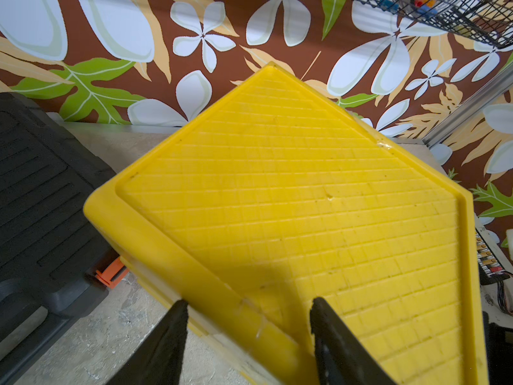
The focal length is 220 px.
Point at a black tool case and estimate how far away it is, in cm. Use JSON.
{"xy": [26, 250], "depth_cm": 20.2}
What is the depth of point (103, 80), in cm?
35.0
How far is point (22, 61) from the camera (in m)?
0.306
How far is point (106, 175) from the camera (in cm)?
26.1
